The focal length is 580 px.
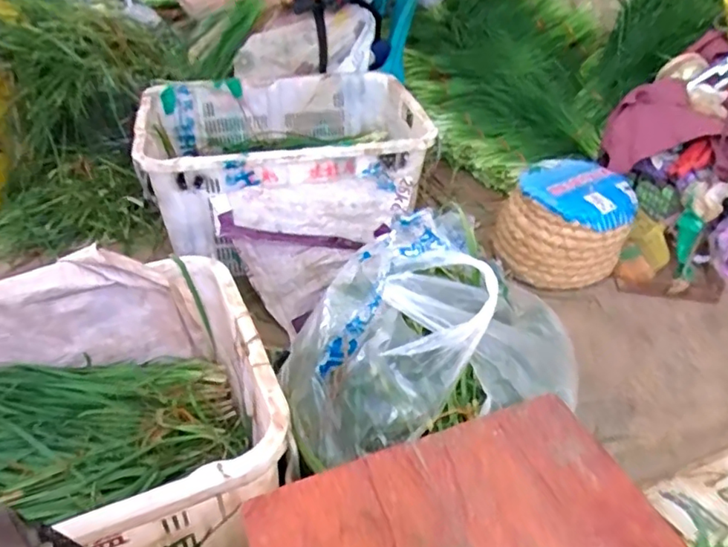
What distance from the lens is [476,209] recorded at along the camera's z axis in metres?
1.581

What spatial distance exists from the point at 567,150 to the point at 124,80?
125.0 centimetres

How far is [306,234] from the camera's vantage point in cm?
122.8

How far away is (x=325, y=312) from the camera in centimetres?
89.7

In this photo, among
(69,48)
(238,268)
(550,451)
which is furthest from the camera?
(69,48)

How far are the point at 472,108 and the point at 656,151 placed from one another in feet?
1.975

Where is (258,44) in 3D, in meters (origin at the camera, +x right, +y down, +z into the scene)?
(-0.262, -0.570, 1.446)

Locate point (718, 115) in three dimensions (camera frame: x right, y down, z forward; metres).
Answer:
(0.786, -0.350, 1.288)

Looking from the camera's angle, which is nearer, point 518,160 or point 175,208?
point 175,208

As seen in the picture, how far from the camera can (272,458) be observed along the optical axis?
2.081 feet

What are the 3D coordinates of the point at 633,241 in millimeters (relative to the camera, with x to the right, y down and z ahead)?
(652, -78, 1407)

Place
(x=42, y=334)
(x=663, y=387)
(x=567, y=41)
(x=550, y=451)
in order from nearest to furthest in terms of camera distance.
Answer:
(x=550, y=451)
(x=42, y=334)
(x=663, y=387)
(x=567, y=41)

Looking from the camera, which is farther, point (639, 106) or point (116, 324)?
point (639, 106)

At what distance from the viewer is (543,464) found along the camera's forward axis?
1.979ft

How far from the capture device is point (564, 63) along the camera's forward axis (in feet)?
6.201

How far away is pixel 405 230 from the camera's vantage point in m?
0.917

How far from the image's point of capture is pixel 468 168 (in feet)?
5.483

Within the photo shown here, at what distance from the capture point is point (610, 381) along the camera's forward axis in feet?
3.780

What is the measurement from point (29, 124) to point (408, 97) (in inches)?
39.50

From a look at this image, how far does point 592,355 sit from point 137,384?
88.8cm

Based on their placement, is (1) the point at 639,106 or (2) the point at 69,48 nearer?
(1) the point at 639,106

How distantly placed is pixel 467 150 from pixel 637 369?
2.662ft

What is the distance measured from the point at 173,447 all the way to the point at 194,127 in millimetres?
892
